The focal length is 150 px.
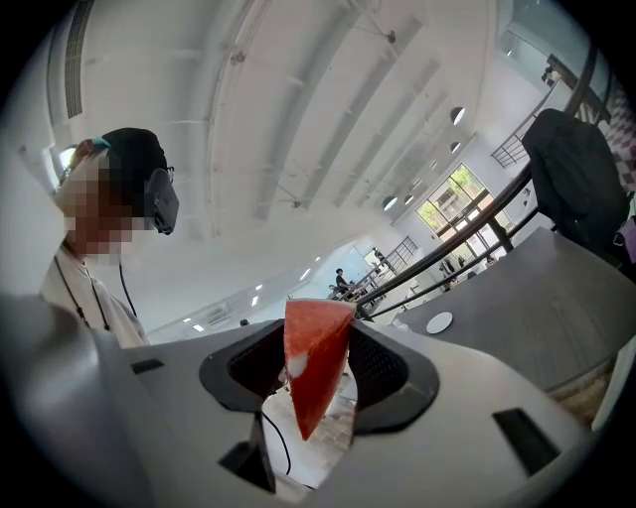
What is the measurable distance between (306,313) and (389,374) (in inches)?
2.36

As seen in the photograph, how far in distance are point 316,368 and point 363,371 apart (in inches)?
1.13

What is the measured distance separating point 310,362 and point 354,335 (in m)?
0.03

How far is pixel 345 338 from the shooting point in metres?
0.09

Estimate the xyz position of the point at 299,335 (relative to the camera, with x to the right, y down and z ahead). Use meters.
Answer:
(-0.012, 0.049, 0.080)

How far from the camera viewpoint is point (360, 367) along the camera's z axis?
79mm

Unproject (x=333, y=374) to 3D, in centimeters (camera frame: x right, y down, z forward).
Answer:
(0.9, 8.1, 8.3)

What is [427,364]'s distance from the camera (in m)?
0.05

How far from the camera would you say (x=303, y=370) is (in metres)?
0.07

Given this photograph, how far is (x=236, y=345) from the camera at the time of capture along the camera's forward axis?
0.06 m

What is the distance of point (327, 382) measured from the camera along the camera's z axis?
0.263ft

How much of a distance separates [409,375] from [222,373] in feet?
0.27

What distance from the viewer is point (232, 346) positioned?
61 mm

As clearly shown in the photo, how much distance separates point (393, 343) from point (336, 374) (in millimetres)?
48

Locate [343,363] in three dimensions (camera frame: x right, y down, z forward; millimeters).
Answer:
(16, 78, 89)

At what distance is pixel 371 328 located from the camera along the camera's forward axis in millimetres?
83

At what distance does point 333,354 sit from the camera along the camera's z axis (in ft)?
0.27
